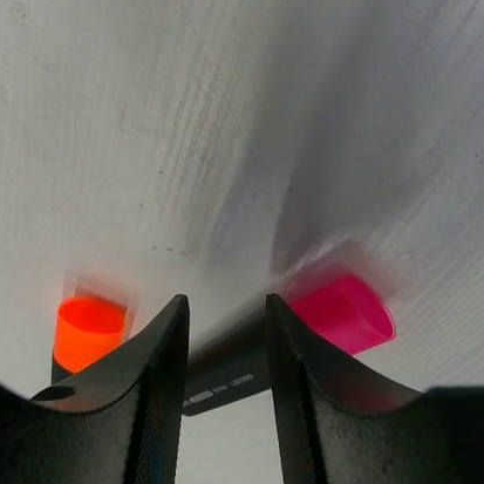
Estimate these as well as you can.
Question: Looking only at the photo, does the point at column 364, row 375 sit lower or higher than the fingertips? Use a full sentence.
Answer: In the photo, the point at column 364, row 375 appears lower than the fingertips.

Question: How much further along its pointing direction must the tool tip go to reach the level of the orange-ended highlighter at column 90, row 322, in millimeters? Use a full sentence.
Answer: The along-axis distance from the fingertips to the orange-ended highlighter at column 90, row 322 works out to 6 mm.

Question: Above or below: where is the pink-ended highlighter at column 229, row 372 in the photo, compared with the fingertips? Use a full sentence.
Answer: The pink-ended highlighter at column 229, row 372 appears below the fingertips in the photo.

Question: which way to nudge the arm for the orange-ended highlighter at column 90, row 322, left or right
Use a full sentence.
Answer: Relative to my fingers, the orange-ended highlighter at column 90, row 322 is on my left.

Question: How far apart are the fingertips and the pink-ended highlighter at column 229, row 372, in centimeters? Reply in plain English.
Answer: Straight-line range from the fingertips to the pink-ended highlighter at column 229, row 372: 3.6 cm.

